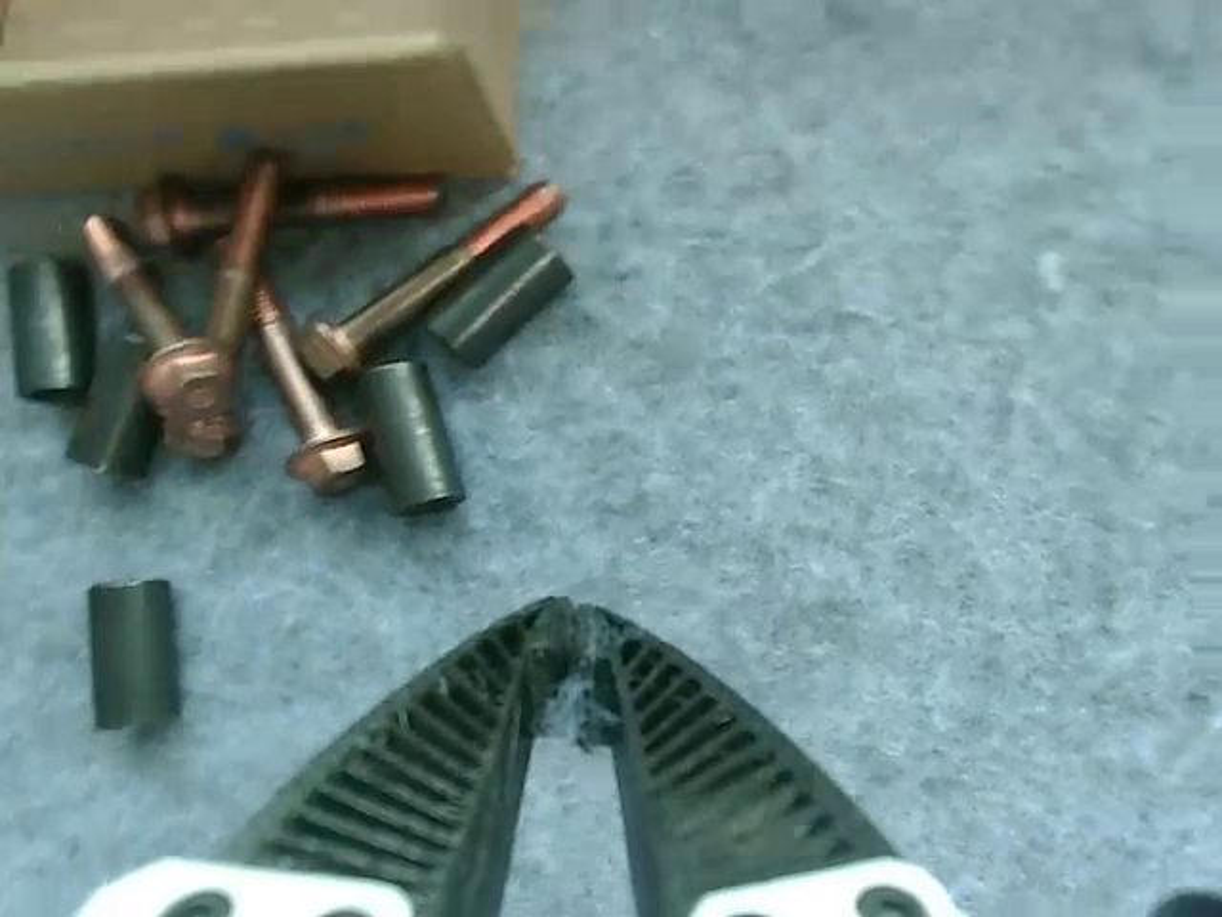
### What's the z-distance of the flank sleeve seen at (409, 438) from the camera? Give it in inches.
8 inches

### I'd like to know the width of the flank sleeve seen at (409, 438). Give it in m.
0.02 metres

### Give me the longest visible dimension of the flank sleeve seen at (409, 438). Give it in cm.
4 centimetres

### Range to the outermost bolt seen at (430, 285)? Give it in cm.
21 centimetres

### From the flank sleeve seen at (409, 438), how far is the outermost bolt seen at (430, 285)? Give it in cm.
4 centimetres

